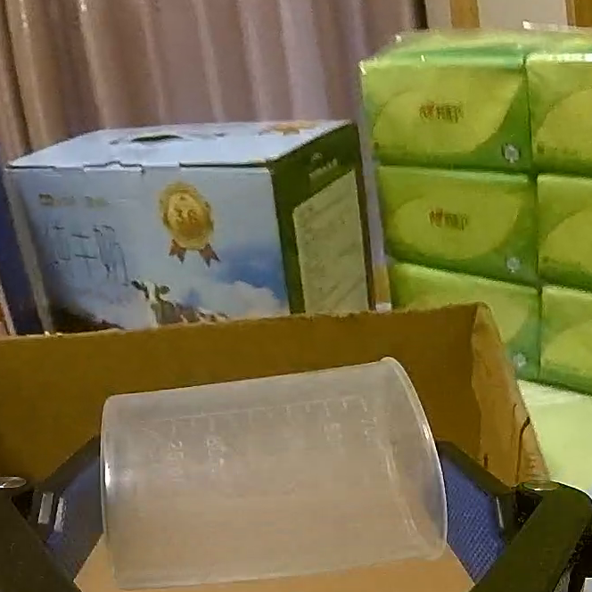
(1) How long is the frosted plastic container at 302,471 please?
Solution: 2.5in
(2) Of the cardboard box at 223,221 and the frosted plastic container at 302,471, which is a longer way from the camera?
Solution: the cardboard box
